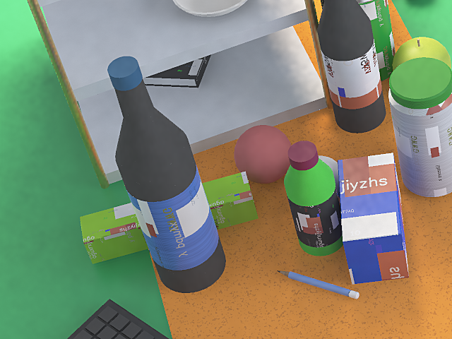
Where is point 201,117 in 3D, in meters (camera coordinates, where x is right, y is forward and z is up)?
(-0.029, 1.653, 0.062)

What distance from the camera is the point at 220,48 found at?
5.054 feet

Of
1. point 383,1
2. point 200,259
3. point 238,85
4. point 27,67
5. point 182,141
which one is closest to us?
point 182,141

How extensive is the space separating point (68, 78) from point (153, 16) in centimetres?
12.6

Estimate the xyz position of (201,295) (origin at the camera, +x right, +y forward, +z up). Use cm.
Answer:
(-2.6, 148.9, -13.6)

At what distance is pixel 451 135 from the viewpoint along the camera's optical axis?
145.2 centimetres

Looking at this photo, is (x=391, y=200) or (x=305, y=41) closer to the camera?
(x=391, y=200)

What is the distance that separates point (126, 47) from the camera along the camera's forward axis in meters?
1.55

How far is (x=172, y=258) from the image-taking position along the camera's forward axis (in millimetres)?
1452

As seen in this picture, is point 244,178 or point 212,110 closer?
point 244,178

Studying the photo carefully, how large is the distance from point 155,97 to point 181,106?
0.04m

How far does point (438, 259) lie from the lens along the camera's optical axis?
57.34 inches

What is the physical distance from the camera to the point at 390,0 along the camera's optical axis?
5.759 ft

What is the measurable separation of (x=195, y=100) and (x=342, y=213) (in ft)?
1.04

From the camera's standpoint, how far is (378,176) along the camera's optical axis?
145.5cm

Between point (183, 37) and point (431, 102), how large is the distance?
302mm

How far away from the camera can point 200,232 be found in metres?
1.44
